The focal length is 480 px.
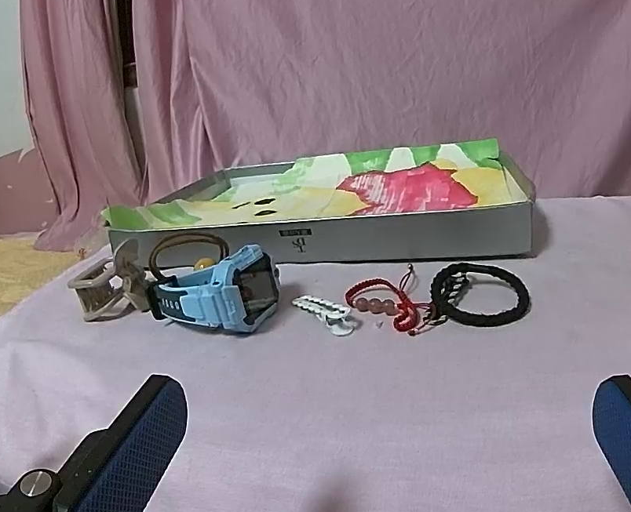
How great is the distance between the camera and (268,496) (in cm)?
15.7

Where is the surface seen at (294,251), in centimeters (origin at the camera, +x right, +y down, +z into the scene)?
(-1.5, -0.3, 34.5)

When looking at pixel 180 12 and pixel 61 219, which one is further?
pixel 61 219

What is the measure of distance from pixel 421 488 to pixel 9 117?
7.370 ft

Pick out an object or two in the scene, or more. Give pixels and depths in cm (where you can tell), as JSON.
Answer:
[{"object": "white hair clip", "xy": [324, 312], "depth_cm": 26.9}, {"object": "light blue smartwatch", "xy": [226, 295], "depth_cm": 25.5}, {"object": "shallow grey box", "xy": [422, 240], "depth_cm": 31.7}, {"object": "brown hair tie", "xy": [187, 253]}, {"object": "black braided bracelet", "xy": [481, 292]}]

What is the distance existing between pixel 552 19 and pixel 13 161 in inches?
84.08

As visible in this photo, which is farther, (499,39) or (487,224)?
(499,39)

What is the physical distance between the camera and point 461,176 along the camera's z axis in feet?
1.61

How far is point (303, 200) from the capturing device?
1.709ft

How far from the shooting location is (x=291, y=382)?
0.22 m

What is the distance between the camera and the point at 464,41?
103.2 centimetres

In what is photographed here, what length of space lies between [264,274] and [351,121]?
933mm

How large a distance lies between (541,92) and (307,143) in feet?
1.92

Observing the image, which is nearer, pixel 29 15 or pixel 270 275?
pixel 270 275

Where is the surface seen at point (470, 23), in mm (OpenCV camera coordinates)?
(357, -560, 1015)

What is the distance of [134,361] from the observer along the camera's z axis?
0.843 feet

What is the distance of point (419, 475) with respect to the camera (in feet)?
0.51

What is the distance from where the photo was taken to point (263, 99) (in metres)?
1.16
